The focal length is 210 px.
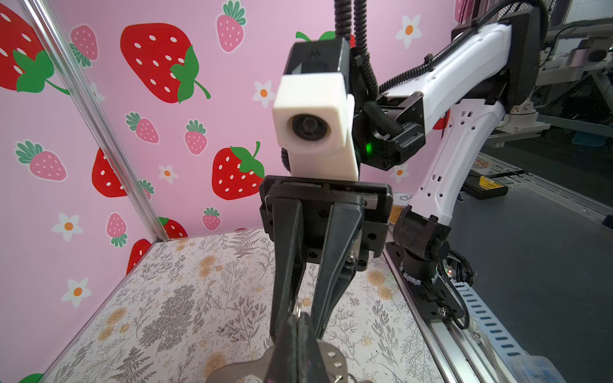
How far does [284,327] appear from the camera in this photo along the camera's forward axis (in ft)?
0.27

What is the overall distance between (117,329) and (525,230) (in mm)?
985

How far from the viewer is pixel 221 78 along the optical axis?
564 mm

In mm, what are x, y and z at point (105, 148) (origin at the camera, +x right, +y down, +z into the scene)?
(-557, -144, 623)

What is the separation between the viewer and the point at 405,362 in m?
0.34

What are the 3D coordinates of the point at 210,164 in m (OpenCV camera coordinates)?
(-0.275, -0.106, 0.677)

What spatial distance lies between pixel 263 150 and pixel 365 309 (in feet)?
1.57

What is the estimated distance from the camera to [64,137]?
1.744 ft

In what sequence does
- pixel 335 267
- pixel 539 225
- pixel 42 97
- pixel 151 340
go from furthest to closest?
pixel 539 225 → pixel 42 97 → pixel 151 340 → pixel 335 267

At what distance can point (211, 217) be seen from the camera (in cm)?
77.1

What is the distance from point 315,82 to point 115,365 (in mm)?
586

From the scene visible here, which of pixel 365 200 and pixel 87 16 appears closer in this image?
pixel 365 200

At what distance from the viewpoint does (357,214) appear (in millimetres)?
138

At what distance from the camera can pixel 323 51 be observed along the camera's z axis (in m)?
0.10

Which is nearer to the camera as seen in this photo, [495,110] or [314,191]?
[314,191]

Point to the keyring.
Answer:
(298,309)

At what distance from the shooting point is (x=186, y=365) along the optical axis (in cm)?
38.9

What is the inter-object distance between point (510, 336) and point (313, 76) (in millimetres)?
496
